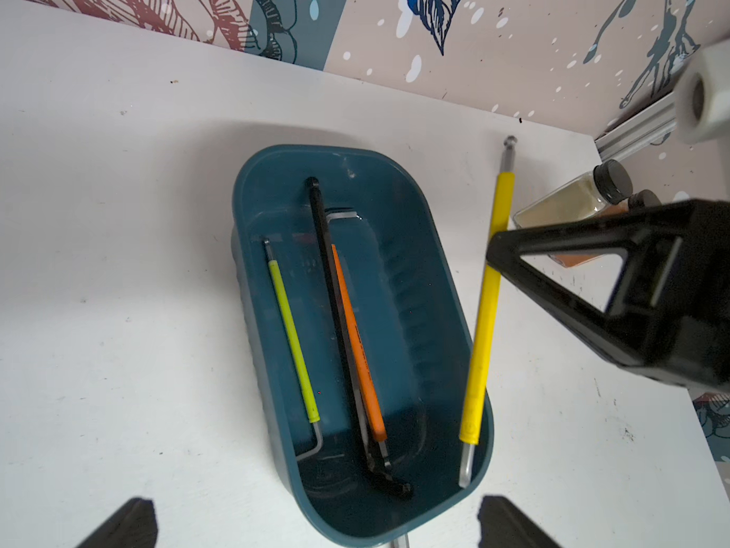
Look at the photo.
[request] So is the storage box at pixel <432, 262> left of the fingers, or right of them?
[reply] From what I can see, right.
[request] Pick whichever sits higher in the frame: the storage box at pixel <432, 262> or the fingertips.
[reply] The storage box at pixel <432, 262> is higher in the frame.
